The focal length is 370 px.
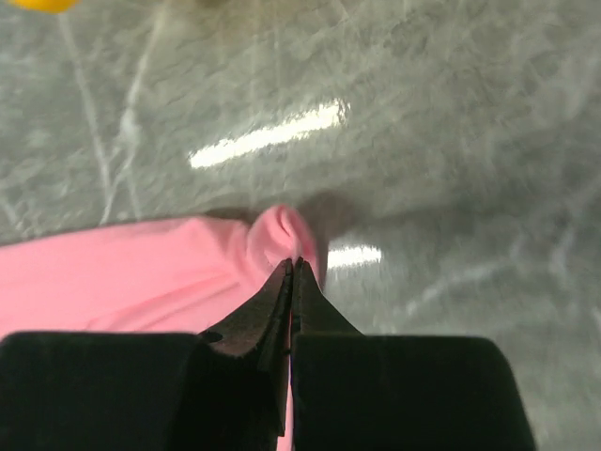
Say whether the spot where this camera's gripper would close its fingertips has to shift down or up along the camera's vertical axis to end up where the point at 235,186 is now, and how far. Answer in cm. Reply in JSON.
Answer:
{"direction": "up", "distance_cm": 3.8}

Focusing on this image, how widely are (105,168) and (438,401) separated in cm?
23.4

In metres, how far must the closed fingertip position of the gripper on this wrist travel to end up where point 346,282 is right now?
0.044

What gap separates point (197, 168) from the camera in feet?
0.638

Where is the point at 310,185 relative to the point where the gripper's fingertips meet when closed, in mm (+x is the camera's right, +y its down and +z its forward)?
(6, -37, 25)

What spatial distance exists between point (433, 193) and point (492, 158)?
2.6 cm

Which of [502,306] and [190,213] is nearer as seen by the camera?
[502,306]

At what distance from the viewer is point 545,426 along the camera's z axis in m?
0.170

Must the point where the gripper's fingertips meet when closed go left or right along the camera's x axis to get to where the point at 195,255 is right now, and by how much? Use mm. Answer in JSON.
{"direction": "left", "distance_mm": 58}

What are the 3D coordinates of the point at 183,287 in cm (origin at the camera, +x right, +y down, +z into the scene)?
(-7.5, 3.9, 22.2)

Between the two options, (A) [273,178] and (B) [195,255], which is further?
(B) [195,255]

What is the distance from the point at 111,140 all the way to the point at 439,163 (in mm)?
178

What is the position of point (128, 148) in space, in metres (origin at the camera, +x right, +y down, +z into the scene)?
(-0.102, -0.042, 0.207)

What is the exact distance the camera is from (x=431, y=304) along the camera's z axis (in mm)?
171

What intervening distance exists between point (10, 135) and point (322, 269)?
22.4cm

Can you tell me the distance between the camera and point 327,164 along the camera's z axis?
168 mm

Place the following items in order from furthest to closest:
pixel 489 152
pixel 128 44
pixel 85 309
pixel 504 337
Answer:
pixel 85 309 > pixel 128 44 > pixel 504 337 > pixel 489 152

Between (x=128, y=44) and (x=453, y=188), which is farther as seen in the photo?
(x=128, y=44)

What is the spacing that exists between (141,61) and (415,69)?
13.6cm

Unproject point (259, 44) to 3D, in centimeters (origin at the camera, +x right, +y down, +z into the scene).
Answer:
(-2.1, -7.9, 16.2)

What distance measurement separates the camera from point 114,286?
245mm

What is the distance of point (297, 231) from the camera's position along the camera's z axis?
18.0 cm

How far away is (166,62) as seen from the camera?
18.1 cm

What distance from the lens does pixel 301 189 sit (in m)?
0.176

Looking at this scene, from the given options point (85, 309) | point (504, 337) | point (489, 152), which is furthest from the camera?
point (85, 309)

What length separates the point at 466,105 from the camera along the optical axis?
5.55 inches

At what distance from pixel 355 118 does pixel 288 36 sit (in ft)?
0.148
